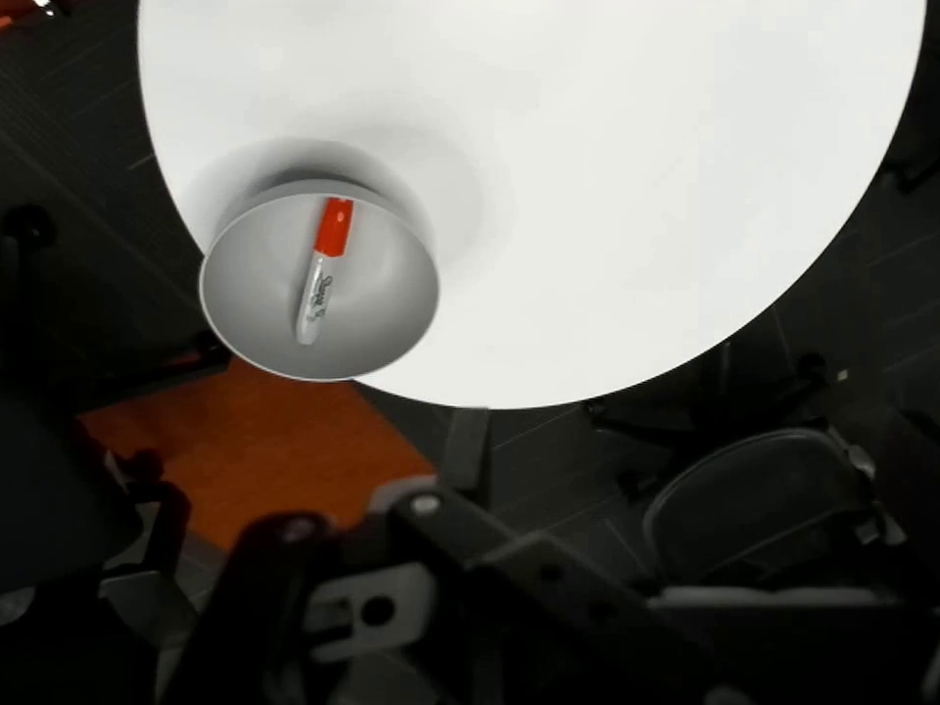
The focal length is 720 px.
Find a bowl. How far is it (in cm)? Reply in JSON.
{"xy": [374, 332], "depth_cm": 59.5}
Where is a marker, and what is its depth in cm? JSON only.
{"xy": [323, 270], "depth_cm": 55.9}
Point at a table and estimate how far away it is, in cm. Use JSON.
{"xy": [649, 216], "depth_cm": 63.0}
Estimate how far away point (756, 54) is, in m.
0.551
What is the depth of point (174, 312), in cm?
141.8
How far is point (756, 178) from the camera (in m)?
0.628
